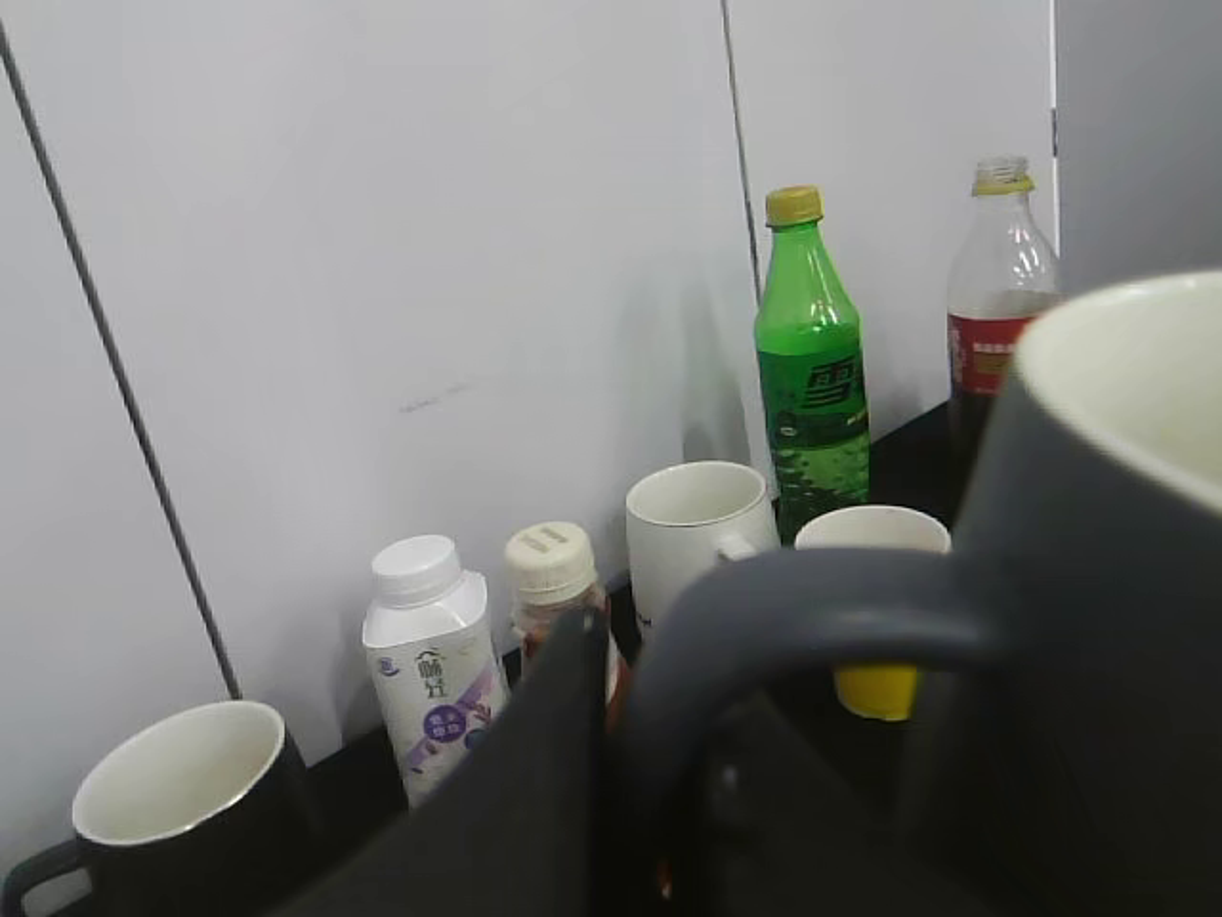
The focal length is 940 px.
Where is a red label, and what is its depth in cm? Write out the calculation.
Pixel: (982, 342)
Opposite edges: (988, 394), (990, 320)
Span in pixels = √((990 - 988)² + (394 - 320)²) = 74 px
Real span ≈ 4.9 cm
Distance = focal length · real span / span in pixels = 940 · 4.9 / 74 = 62.2 cm
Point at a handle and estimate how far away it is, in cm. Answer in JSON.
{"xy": [58, 860], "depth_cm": 36.2}
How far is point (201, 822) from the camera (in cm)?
34.8
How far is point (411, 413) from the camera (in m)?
0.51
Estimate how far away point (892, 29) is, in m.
0.69
